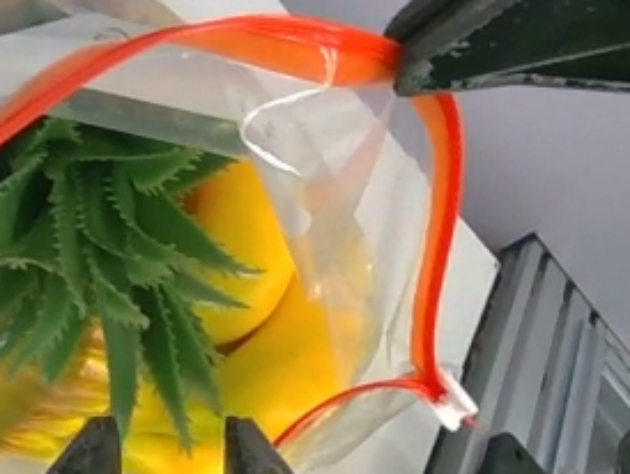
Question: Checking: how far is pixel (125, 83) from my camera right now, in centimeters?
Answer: 15.5

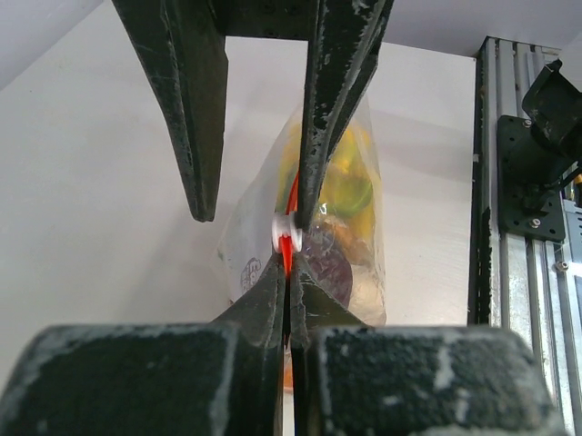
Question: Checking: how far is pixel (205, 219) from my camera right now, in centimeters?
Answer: 13.0

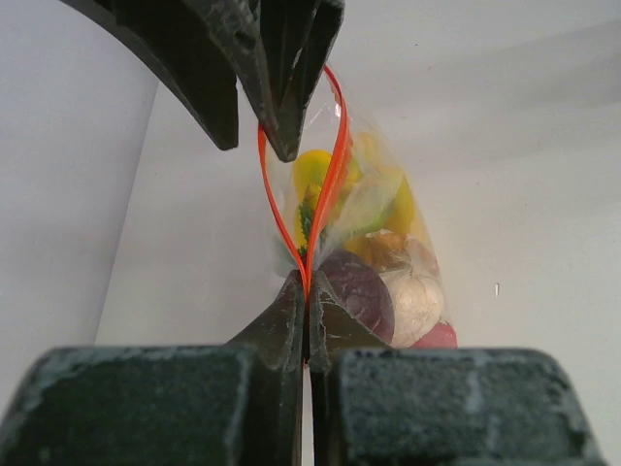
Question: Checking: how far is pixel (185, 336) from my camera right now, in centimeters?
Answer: 46.8

